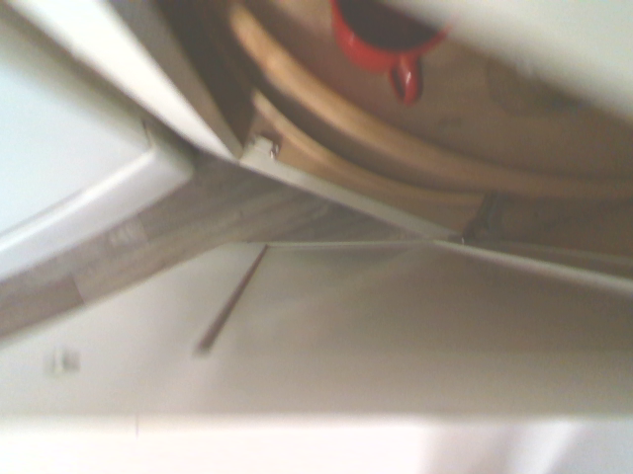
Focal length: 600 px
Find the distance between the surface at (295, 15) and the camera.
Roughly 48.0 centimeters.

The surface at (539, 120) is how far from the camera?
Roughly 48.7 centimeters.

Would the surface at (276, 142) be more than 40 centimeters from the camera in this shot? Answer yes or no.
Yes.

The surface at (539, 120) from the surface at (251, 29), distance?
Roughly 24.1 centimeters.

